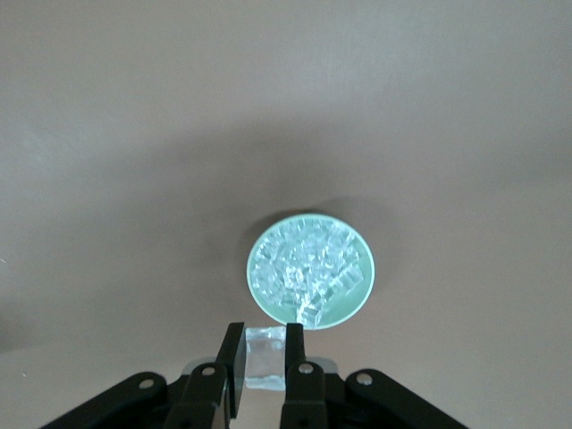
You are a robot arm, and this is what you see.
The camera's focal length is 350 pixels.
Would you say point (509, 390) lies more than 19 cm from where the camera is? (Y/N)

Y.

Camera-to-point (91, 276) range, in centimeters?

About 43.3 cm.

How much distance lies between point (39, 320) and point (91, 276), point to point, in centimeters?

About 10.8 cm.

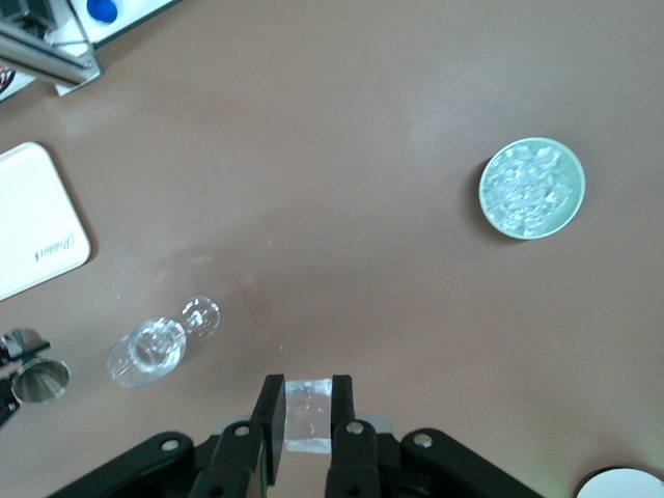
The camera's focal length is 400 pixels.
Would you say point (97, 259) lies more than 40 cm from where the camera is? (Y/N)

Y.

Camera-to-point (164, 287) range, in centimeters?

About 67.9 cm.

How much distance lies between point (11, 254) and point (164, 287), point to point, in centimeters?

About 28.3 cm.

